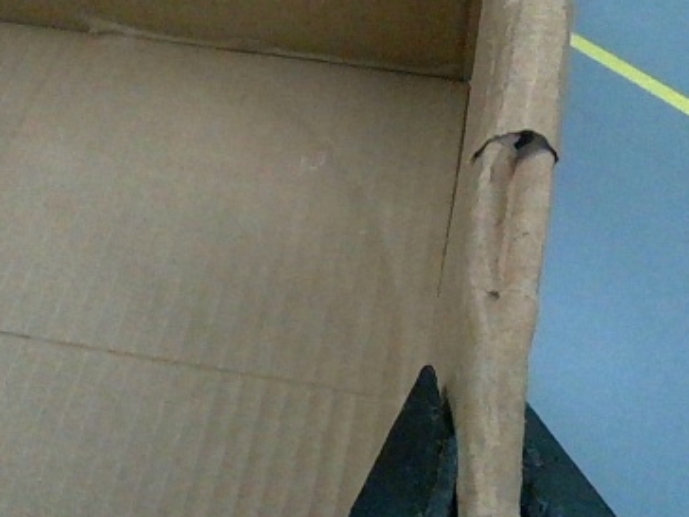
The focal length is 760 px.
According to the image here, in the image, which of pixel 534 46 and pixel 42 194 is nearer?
pixel 534 46

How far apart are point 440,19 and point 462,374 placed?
0.782 feet

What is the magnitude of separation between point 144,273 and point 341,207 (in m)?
0.077

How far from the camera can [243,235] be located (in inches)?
11.45

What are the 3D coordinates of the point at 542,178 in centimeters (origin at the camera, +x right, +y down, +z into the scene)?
(2.2, -0.9, 8.4)

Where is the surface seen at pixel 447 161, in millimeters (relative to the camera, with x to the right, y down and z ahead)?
(41, -39, 298)

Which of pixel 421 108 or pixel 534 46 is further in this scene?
pixel 421 108

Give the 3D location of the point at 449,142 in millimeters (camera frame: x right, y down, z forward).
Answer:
(43, -47, 303)

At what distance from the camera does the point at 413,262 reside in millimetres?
282

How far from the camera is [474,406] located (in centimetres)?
7.2

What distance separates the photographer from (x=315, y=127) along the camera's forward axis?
311mm

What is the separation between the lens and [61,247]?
0.954 feet

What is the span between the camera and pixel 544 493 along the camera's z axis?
2.71 inches

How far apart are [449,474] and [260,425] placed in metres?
0.187

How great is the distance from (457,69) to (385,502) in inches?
10.43

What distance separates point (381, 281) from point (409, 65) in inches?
3.87

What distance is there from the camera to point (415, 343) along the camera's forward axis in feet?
0.880

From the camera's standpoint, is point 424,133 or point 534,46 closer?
point 534,46

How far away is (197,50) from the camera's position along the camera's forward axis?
0.334 m

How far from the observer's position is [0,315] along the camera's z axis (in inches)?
10.96

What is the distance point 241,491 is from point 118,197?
124mm
